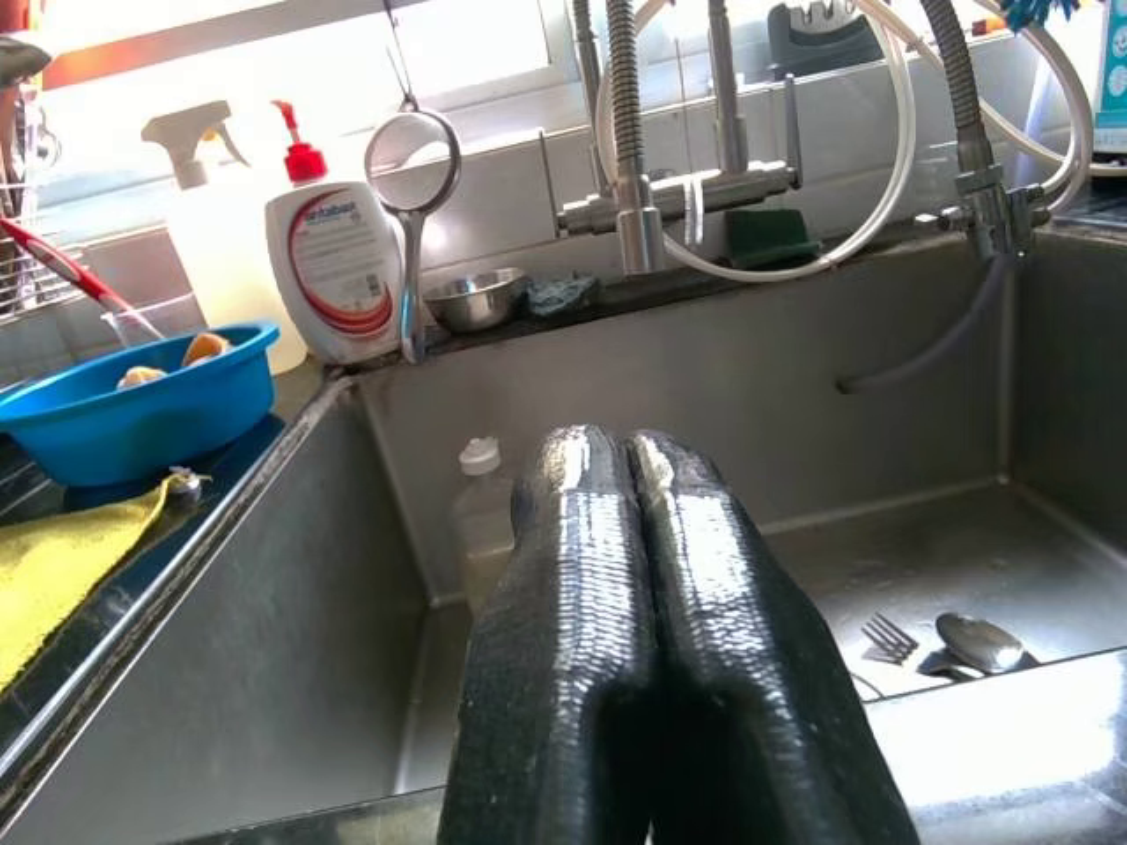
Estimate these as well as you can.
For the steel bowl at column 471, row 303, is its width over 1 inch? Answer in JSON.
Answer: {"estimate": true}
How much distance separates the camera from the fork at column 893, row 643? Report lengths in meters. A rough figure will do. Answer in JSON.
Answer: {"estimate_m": 0.48}
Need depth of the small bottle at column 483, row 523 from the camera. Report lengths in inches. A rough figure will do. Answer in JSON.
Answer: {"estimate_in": 20}
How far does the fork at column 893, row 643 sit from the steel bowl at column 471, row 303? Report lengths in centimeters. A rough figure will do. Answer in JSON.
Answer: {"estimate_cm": 39}
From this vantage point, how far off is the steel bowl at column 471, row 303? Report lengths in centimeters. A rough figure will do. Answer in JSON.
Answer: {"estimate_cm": 54}
